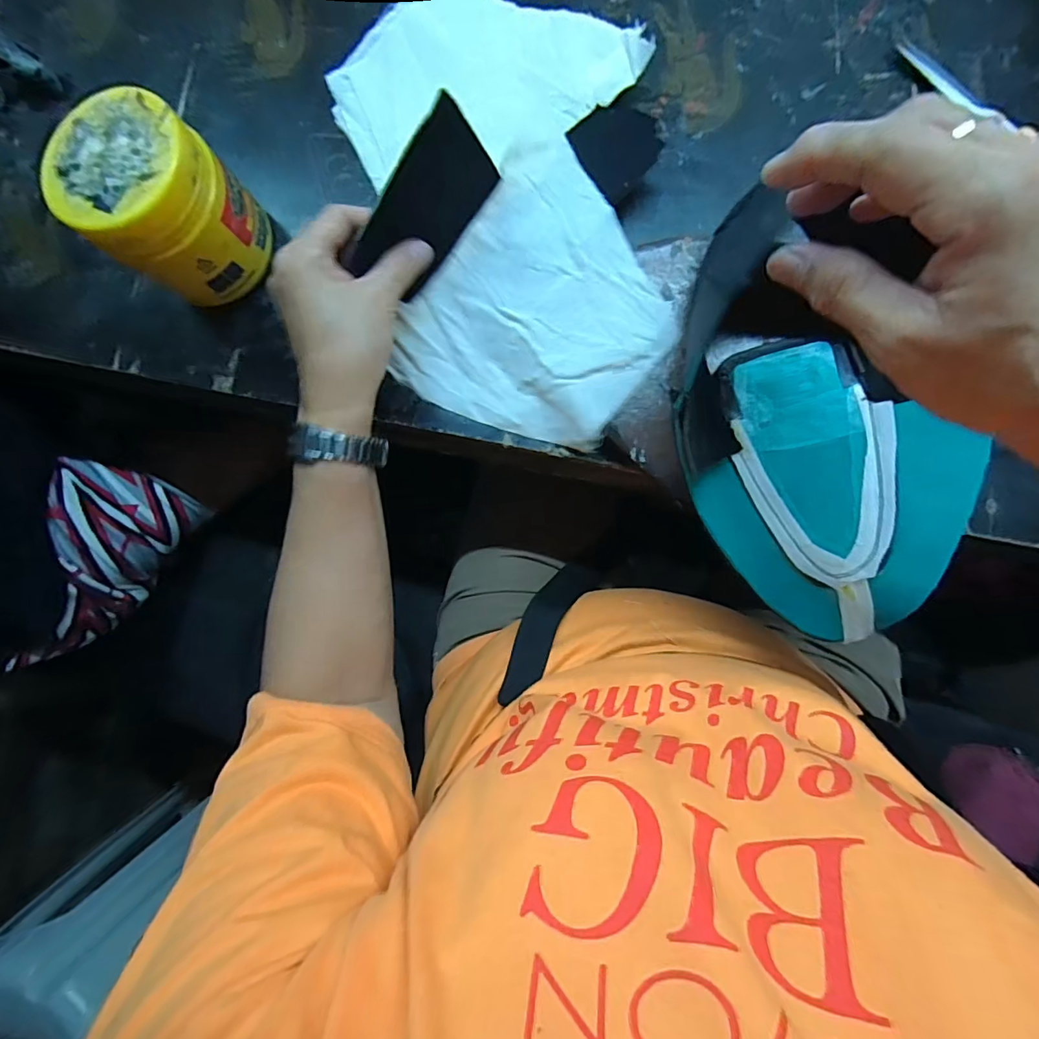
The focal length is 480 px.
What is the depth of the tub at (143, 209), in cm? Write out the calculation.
Edges: (65, 115), (247, 296)
Physical size ≈ 17.0 cm
Apparent size = √((247 - 65)² + (296 - 115)²) = 257 px
Distance from the camera = focal length · physical size / apparent size = 480 · 17.0 / 257 = 31.8 cm
